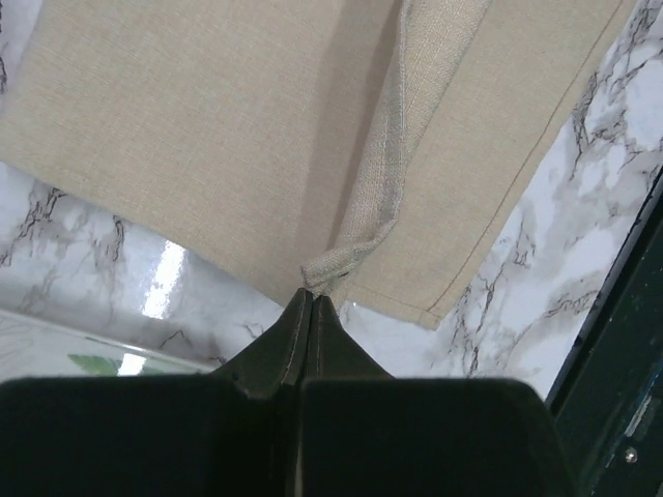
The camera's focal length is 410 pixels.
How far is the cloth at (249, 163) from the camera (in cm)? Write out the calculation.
Real span ≈ 28.3 cm
Edges: (9, 163), (537, 163)
Span in pixels = 537 − 9 = 528 px
Distance = focal length × real span / span in pixels = 410 × 28.3 / 528 = 22.0 cm
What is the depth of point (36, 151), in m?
0.191
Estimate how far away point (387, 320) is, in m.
0.248
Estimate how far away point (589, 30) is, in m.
0.236
